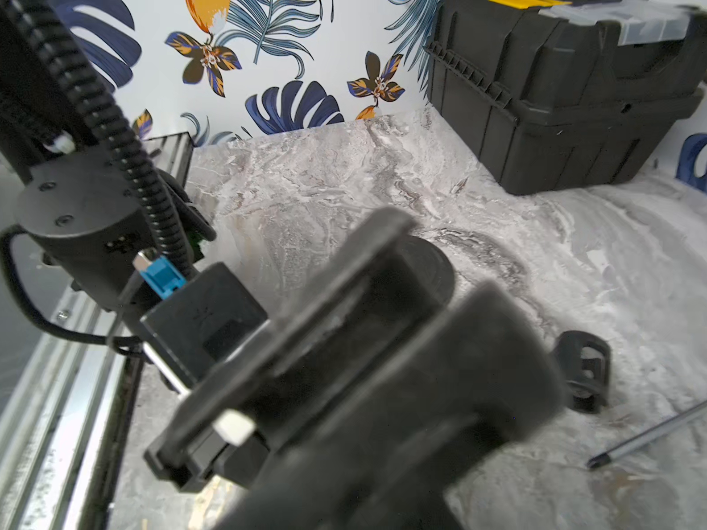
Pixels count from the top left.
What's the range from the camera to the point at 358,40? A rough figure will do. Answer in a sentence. The point at 358,40 is at a depth of 0.61 meters.
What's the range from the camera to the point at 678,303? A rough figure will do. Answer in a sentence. The point at 678,303 is at a depth of 0.30 meters.
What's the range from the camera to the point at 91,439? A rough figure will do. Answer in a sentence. The point at 91,439 is at a depth of 0.23 meters.
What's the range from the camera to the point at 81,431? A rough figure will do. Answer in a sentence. The point at 81,431 is at a depth of 0.24 meters.
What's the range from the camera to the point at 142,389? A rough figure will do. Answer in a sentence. The point at 142,389 is at a depth of 0.26 meters.
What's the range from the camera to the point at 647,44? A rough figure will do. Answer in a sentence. The point at 647,44 is at a depth of 0.32 meters.
